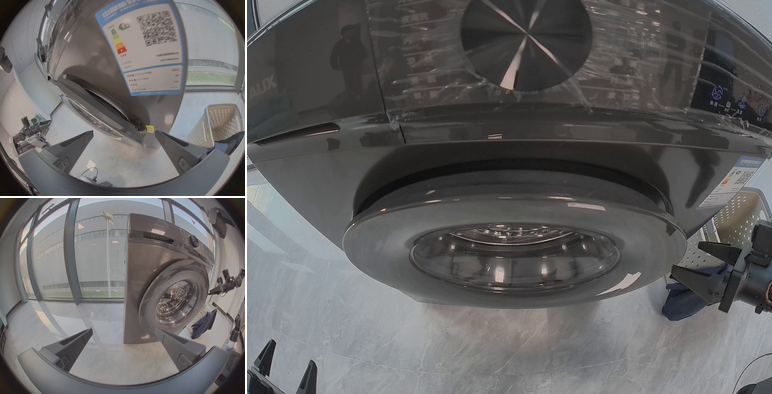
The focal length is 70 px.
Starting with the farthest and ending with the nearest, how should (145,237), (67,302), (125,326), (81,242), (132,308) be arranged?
(67,302) → (81,242) → (125,326) → (132,308) → (145,237)

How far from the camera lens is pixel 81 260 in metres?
0.852

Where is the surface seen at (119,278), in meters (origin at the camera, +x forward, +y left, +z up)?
(1.009, 0.040, 0.269)

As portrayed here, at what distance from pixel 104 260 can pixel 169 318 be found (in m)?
1.014

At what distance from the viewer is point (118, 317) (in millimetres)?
845

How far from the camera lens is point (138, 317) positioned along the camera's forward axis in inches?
13.48

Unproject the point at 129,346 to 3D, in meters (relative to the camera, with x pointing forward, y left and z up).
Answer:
(0.514, -0.062, -0.459)

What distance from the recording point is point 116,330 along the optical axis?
0.667 meters

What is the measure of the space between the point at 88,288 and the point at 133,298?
40.22 inches

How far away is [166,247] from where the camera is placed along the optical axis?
180mm

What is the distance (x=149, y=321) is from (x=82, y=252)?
1180 millimetres

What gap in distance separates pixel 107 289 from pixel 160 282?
951 millimetres

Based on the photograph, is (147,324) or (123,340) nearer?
(147,324)

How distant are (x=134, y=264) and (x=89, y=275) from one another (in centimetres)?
96.5

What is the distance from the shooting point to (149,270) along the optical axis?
22.9 cm

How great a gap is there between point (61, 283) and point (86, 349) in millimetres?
1201

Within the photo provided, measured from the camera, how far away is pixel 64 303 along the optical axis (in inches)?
41.36

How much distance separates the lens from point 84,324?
2.314 feet

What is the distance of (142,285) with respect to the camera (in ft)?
0.850

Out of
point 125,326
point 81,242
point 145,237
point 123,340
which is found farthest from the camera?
point 81,242

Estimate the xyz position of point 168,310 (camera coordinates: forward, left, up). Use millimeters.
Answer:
(420, -335, -110)

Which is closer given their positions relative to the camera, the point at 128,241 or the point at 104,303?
the point at 128,241

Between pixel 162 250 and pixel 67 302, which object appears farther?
pixel 67 302
